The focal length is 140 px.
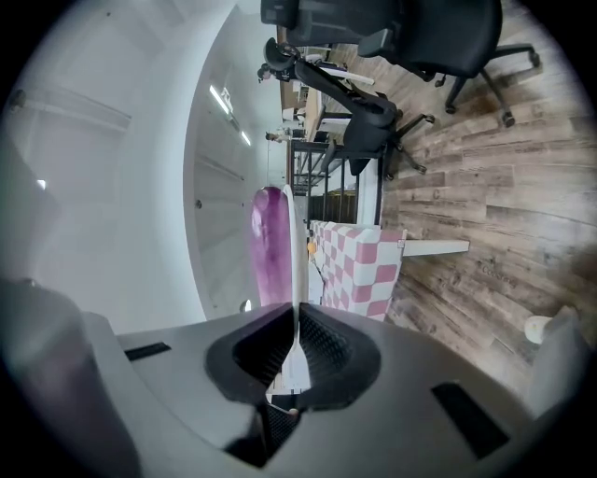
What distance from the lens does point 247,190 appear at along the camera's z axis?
530.3cm

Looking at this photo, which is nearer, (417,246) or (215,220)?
(417,246)

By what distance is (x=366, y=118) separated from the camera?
611 millimetres

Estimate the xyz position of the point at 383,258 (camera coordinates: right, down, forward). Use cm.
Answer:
(26.2, 6.8, 39.7)

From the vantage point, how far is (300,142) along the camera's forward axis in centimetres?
125.8

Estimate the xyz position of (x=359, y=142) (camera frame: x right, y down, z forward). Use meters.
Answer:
(0.400, -0.623, 0.792)

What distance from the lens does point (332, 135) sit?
9.594 ft

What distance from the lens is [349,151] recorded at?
0.80m

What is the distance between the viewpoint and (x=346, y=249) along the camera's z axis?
49.9cm

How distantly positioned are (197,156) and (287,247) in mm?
3614

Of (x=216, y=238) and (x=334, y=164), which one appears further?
(x=216, y=238)

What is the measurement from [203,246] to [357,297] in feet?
11.73

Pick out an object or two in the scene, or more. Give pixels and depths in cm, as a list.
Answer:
- eggplant [270,245]: 13.3 cm
- plate [297,272]: 10.9 cm

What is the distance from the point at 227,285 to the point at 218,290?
0.48m

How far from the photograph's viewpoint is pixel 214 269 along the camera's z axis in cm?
342.8

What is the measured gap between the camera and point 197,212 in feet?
8.86

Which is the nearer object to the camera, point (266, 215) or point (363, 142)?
point (266, 215)

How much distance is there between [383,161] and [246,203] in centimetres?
506.3
